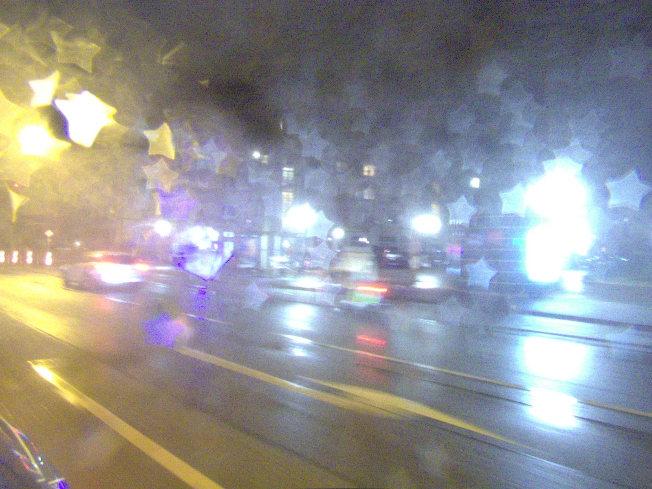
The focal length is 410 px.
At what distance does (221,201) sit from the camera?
149ft

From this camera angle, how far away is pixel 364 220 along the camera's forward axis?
52.4m

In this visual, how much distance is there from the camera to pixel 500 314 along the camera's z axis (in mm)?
10902

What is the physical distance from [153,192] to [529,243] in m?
47.9

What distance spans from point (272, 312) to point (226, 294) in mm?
7076

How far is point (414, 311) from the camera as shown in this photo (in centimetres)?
1147

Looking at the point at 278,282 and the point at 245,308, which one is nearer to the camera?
the point at 245,308

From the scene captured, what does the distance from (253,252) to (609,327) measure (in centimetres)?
1923

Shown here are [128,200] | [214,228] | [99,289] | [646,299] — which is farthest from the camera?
[128,200]

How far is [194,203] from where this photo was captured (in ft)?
145

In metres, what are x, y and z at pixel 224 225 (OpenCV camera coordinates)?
(-11.09, -2.08, 45.38)

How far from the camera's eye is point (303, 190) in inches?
1932

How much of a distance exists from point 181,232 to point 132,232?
1027cm

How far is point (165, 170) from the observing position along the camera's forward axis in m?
51.7

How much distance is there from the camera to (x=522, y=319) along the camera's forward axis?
9.99 meters

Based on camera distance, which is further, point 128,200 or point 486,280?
point 128,200

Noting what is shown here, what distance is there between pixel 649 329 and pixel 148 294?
50.1 feet

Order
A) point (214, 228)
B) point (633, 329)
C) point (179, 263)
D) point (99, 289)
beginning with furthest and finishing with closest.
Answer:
point (214, 228) → point (179, 263) → point (99, 289) → point (633, 329)

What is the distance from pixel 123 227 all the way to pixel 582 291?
4887cm

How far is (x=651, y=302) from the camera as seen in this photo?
11.1 m

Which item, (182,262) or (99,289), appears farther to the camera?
(182,262)

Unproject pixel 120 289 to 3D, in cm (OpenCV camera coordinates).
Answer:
(-733, 157, 1491)

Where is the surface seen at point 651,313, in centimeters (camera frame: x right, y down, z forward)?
(795, 165, 955)
